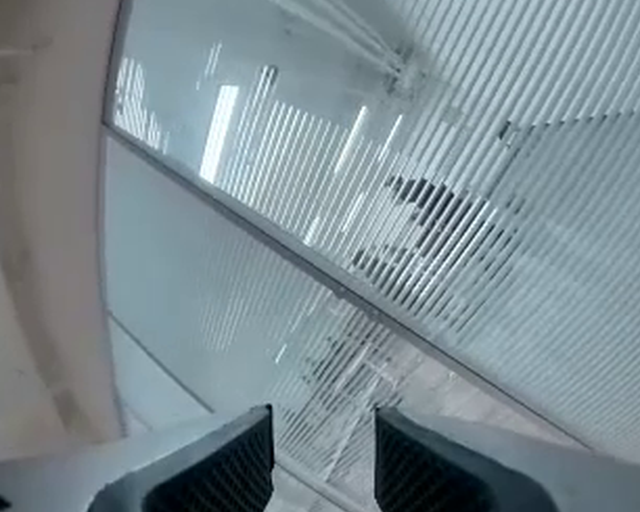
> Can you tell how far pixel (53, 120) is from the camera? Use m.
1.126
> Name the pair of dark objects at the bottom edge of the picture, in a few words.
Gripper fingers
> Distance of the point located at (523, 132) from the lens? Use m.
0.494
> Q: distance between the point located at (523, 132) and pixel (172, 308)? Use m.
1.233
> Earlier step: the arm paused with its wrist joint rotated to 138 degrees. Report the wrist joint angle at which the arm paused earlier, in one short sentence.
The arm paused with its wrist joint at 138 degrees.
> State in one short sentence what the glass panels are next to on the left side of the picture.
The glass panels are next to a plain beige surface.
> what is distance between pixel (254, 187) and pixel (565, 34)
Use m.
0.740
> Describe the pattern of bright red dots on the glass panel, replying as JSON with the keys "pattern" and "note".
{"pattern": "pale stripes", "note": "The glass has pale stripes, not bright red dots."}
